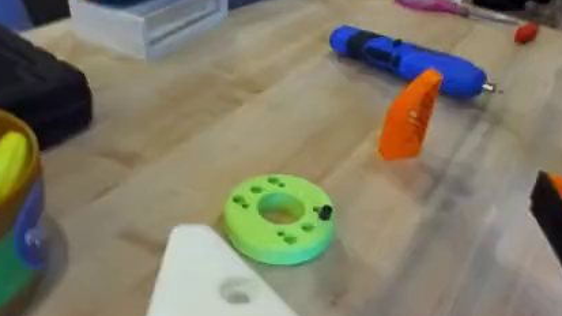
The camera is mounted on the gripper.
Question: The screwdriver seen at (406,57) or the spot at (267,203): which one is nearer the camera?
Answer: The spot at (267,203)

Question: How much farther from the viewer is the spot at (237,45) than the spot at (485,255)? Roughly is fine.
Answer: Approximately 27 cm

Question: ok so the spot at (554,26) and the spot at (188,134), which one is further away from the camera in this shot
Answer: The spot at (554,26)

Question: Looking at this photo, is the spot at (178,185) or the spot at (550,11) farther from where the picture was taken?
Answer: The spot at (550,11)

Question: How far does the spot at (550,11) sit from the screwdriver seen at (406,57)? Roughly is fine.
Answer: Approximately 109 cm

